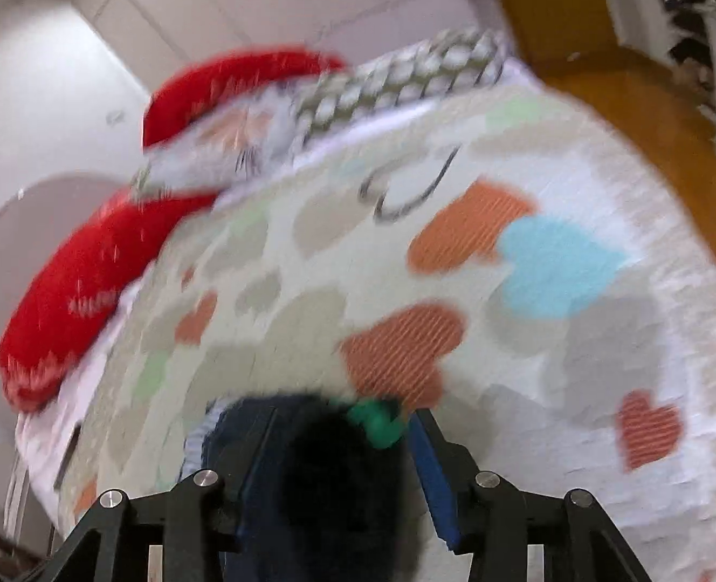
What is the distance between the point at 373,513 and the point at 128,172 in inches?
87.10

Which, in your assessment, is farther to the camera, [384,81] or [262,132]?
[262,132]

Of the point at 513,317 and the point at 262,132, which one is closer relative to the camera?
the point at 513,317

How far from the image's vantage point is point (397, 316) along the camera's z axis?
24.2 cm

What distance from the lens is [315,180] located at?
475 mm

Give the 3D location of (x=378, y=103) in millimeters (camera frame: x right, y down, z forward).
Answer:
(40, -340, 529)

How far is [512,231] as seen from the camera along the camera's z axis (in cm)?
23.1

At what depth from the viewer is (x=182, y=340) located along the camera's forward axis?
388 millimetres

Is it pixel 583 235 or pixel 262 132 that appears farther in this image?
pixel 262 132

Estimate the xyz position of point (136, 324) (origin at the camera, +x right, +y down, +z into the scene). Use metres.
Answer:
(-0.408, 0.052, 0.511)

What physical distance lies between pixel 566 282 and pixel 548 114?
27.8 cm

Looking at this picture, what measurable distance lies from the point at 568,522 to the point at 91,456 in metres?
0.588

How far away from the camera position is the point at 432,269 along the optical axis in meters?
0.253

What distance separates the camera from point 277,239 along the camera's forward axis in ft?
1.362

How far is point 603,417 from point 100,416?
2.074 feet

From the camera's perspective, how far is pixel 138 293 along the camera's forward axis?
0.580 metres

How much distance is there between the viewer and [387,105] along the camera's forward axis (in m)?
0.530
